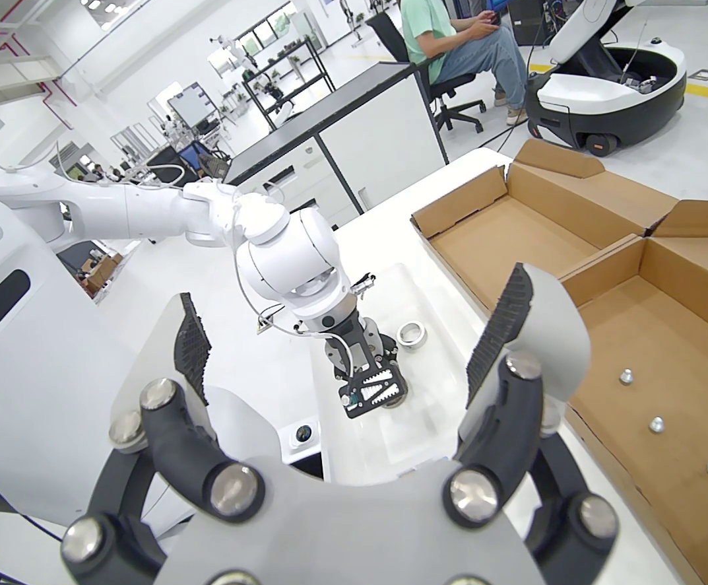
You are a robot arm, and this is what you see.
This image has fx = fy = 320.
Relative to the camera, the spot at pixel 372,3 sits at a depth of 13.8 ft.
From the lens, the spot at pixel 99,84 is about 15.4 ft away.
The spot at pixel 385,368 lies at roughly 1.1 ft from the camera.
From the viewpoint of this photo, the spot at pixel 485,109 is 7.7 ft away.
The spot at pixel 56,420 is at a depth of 1.1 ft.
The spot at pixel 202,23 sits 14.7 ft from the camera.
The depth of the spot at pixel 447,411 is 1.4 ft.
The actual distance between the spot at pixel 202,23 and the spot at pixel 372,3 is close to 8.6 ft.
